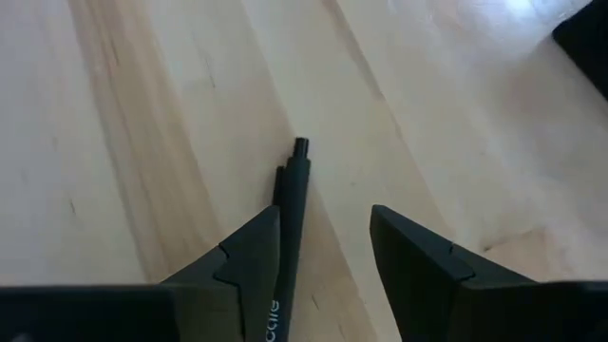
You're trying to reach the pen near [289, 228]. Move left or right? Left
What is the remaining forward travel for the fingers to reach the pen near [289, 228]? 0.9 cm
